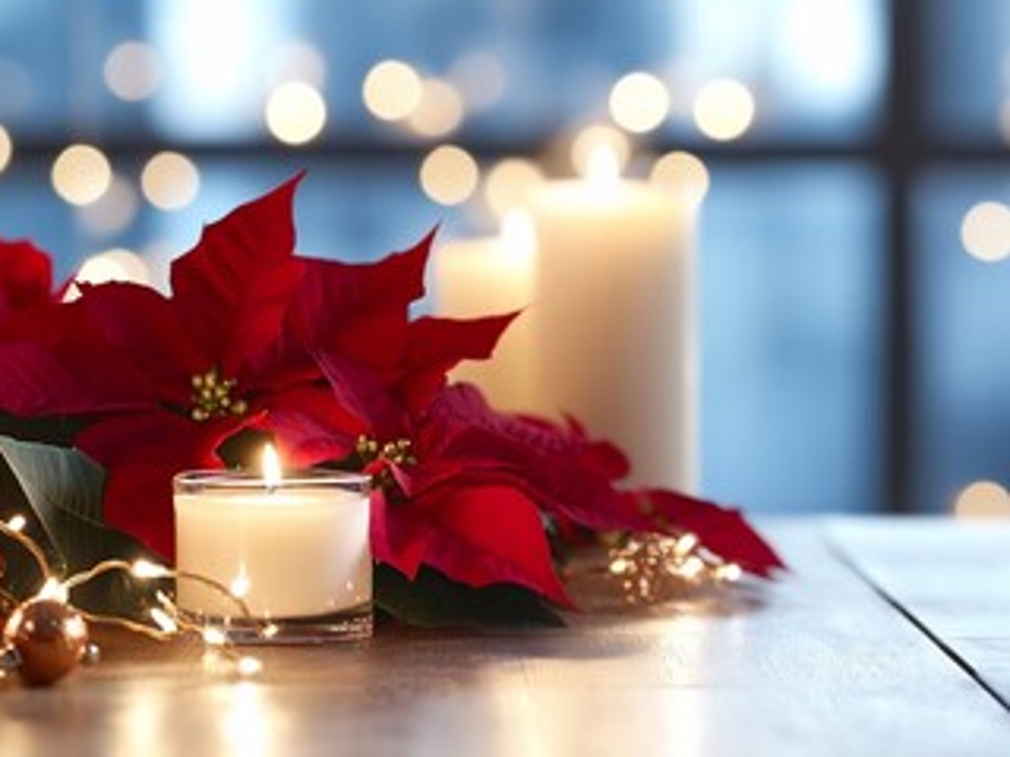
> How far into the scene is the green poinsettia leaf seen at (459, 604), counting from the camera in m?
1.29 m
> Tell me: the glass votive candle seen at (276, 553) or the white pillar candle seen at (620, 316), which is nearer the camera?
The glass votive candle
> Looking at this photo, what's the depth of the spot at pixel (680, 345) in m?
1.57 m
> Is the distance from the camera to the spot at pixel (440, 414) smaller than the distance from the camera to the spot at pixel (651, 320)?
Yes
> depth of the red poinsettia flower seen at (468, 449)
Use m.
1.31 m
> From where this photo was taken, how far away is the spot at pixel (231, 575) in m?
1.23 m
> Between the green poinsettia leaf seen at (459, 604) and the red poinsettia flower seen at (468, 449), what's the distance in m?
0.06 m
